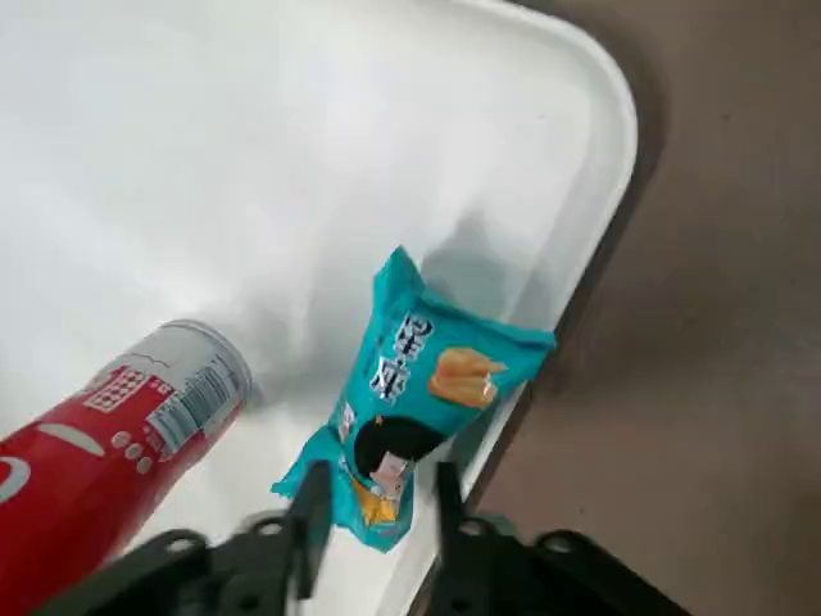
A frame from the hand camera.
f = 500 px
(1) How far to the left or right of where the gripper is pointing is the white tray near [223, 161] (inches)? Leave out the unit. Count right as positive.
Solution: -2.3
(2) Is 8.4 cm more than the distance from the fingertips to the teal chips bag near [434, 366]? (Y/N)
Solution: Y
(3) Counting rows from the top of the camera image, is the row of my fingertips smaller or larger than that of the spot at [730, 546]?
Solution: smaller
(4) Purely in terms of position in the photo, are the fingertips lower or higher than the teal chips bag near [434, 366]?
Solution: lower
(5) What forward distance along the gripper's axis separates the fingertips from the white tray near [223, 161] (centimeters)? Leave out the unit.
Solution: 3.2
